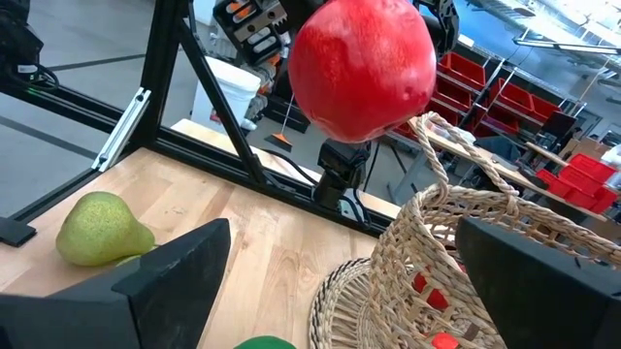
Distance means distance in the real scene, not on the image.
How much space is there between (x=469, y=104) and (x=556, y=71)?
174.6 centimetres

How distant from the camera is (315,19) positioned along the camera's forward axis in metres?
0.163

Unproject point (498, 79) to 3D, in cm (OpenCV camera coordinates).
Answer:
(247.0, -128.4, 410.1)

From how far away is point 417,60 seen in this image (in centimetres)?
15.3

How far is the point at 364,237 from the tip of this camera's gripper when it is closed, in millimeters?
521

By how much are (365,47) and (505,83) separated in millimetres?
4710

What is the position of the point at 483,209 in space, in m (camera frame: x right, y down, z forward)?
(0.238, 0.047, 0.429)

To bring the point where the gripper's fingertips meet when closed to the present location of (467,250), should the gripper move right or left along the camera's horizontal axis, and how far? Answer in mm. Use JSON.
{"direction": "right", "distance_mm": 39}

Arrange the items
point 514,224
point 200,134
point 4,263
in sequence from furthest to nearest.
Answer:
point 200,134
point 514,224
point 4,263

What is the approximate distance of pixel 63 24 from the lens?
3.166 meters

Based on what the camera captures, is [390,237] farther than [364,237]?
No

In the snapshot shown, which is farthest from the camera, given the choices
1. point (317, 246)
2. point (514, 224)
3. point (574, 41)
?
point (574, 41)

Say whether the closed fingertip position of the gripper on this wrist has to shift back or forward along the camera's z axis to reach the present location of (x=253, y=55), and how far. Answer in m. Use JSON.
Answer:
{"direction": "forward", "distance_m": 0.174}

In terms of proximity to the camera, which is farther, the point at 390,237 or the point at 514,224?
the point at 514,224

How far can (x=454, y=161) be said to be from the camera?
11.479 ft

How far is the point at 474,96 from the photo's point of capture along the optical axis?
3.940 m

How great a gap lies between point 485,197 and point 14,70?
2.488ft

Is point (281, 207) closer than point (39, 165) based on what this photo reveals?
Yes

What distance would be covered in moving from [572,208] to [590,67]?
10.120ft

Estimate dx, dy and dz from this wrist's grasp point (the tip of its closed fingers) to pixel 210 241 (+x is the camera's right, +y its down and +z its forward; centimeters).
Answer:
(-3.9, 0.0, -2.0)

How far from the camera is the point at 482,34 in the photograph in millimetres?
4465

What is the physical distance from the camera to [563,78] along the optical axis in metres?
4.453

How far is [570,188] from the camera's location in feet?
7.844

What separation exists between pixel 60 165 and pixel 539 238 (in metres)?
1.943

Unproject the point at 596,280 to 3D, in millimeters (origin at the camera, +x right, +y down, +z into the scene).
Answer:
(57, 21, 62)

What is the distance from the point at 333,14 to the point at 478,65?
4.465 metres

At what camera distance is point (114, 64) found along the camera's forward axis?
2842 millimetres
